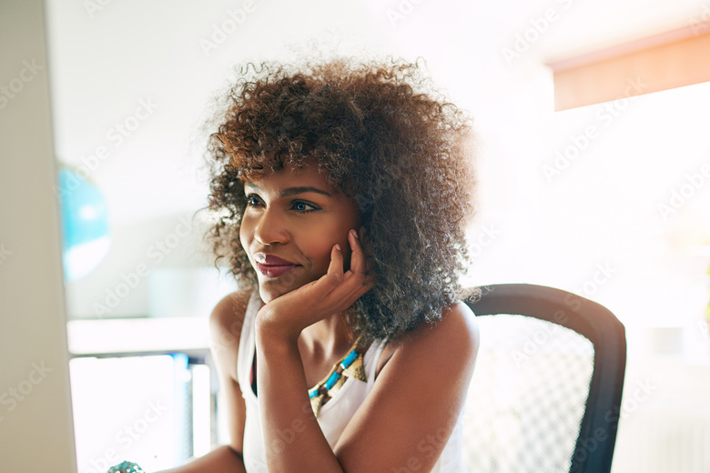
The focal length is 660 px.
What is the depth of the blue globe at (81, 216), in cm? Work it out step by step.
Edge pixels: (64, 164), (71, 281)
Real size ≈ 34.8 cm
Size in the image = √((71 − 64)² + (281 − 164)²) = 117 px
Distance = focal length × real size / size in the image = 660 × 34.8 / 117 = 196.3 cm
